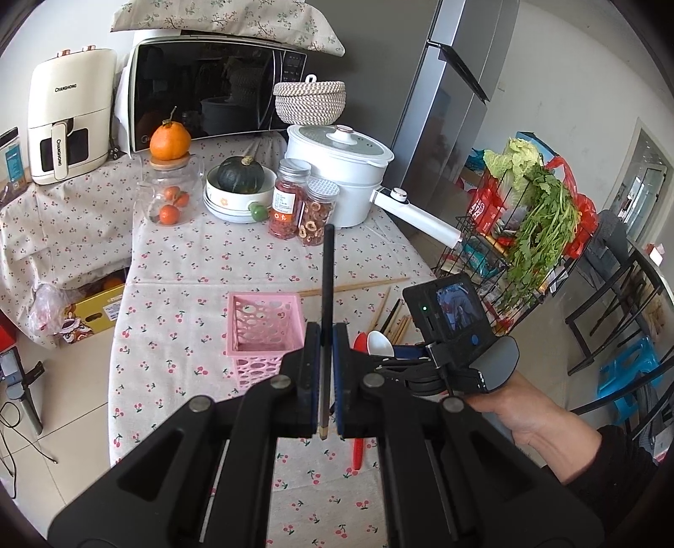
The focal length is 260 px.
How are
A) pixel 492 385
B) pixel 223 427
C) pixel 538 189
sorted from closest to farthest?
pixel 223 427, pixel 492 385, pixel 538 189

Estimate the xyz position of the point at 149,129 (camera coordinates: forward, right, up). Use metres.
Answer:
(0.395, -0.369, 0.284)

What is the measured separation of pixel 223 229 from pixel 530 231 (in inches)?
22.56

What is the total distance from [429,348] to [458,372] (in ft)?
0.11

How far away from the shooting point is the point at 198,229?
0.45 m

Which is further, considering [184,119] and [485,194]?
[485,194]

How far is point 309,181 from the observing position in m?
0.44

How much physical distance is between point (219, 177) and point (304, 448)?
1.556 feet

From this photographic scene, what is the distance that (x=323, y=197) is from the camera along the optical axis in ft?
1.41

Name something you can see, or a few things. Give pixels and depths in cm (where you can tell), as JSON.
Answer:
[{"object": "counter", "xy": [190, 261], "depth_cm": 39.2}, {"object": "black chopstick", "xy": [327, 291]}, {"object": "pink basket", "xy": [265, 325], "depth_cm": 29.9}]

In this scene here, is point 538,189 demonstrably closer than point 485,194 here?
Yes

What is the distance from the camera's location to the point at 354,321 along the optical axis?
1.295 feet

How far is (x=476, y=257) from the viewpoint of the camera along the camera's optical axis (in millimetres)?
554

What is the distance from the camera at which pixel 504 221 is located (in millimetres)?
470

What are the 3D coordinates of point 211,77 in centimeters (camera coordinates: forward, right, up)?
(41.9, -25.3, 41.4)

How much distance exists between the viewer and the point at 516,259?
0.37 metres

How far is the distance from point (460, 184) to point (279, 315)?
2.68 metres

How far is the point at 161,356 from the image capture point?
0.27 m
